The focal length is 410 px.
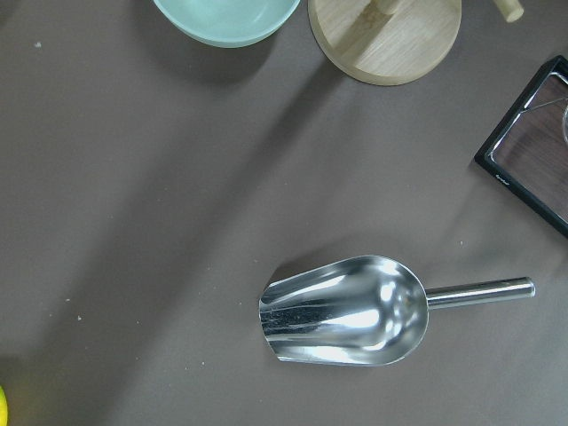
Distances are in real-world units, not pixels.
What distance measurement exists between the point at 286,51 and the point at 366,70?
7.8 centimetres

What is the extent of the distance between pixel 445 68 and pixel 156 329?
373 mm

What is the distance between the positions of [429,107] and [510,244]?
16.0 cm

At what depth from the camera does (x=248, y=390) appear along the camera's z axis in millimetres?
382

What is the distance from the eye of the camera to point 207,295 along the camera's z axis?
379 mm

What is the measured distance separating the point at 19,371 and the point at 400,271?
349mm

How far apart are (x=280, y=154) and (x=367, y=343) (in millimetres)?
191

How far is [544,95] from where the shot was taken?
410mm

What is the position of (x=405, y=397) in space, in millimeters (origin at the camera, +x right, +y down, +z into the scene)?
(117, 180, 398)

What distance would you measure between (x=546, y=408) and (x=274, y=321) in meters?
0.295

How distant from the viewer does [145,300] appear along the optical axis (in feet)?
1.225

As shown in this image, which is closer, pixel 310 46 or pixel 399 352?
pixel 399 352

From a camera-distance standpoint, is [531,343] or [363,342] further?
[531,343]

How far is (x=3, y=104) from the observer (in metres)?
0.361

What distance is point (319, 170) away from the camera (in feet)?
1.284

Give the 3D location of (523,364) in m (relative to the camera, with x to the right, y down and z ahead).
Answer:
(0.240, 0.154, 0.412)

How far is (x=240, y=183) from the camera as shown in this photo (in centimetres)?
38.3

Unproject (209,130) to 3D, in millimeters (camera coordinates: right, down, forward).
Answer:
(-70, -75, 381)

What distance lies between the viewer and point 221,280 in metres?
0.381

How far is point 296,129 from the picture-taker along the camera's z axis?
1.277 feet
